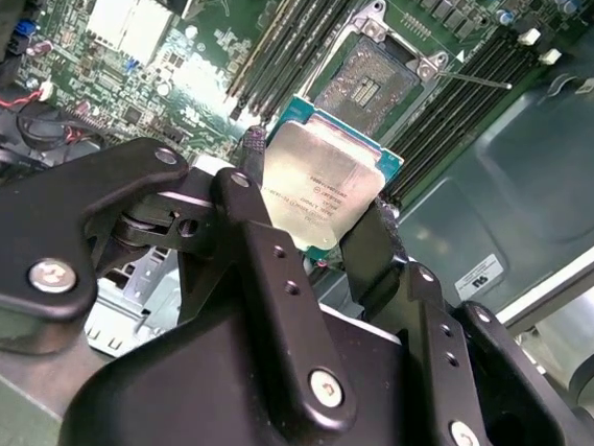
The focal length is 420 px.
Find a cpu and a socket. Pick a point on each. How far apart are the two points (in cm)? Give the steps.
Cpu: pixel (323, 184), depth ≈ 14.4 cm
Socket: pixel (380, 74), depth ≈ 28.4 cm
Difference across the image ≈ 10.3 cm
Depth difference = 28.4 − 14.4 = 14.0 cm
Distance = √(difference across the image² + depth difference²) = √(10.3² + 14.0²) = 17.4 cm
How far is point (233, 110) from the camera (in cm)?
29.7
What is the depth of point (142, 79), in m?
0.30
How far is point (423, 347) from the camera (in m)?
0.09
